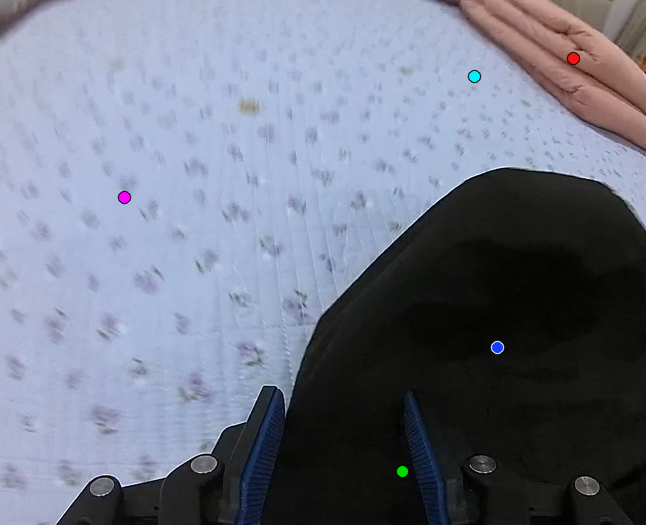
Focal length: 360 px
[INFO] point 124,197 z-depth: 19 cm.
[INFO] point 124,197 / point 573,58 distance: 67 cm.
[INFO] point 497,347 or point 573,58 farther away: Point 573,58.
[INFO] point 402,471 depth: 11 cm.
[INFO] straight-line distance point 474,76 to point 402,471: 49 cm.
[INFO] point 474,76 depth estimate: 42 cm.
